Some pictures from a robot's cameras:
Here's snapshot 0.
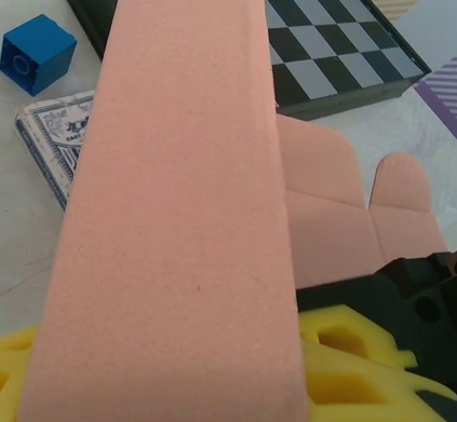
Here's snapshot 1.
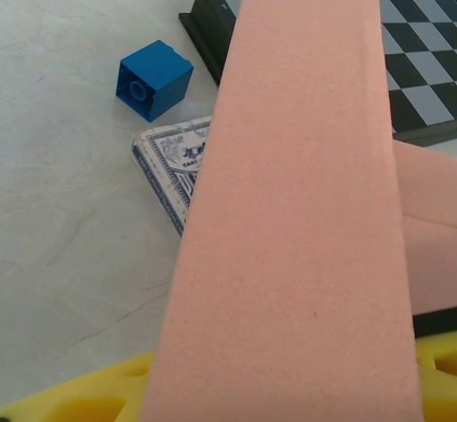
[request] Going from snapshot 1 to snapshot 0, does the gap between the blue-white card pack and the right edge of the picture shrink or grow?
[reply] Grow
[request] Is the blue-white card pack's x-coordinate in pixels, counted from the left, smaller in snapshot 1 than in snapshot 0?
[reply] No
